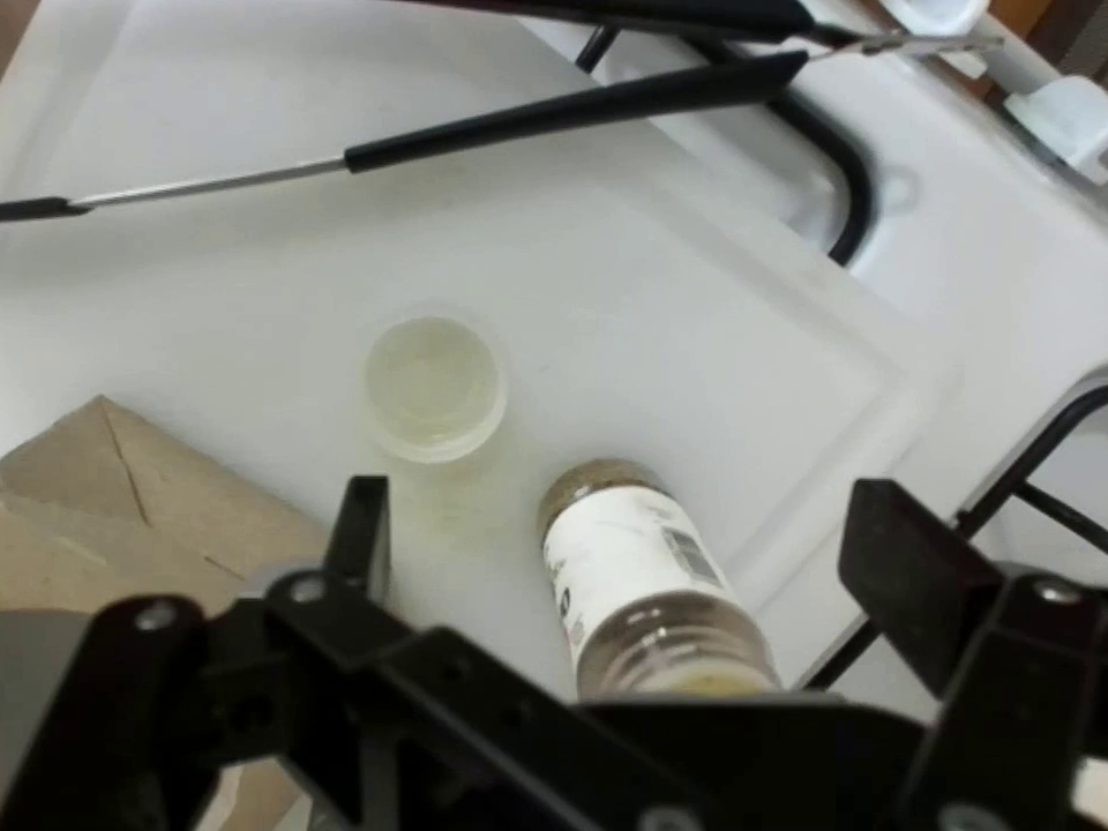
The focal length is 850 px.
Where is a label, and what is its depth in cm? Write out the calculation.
Location: (624, 552)
Endpoints: (554, 590), (697, 534)
Size in the image = sqrt((697 - 554)^2 + (590 - 534)^2) = 154 px
Real size: about 4.1 cm
Distance from the camera = focal length * real size / size in the image = 850 * 4.1 / 154 = 22.6 cm
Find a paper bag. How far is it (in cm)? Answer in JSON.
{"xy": [106, 517], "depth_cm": 21.7}
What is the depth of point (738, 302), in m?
0.26
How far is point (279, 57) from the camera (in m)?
0.23
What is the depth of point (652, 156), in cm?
24.3
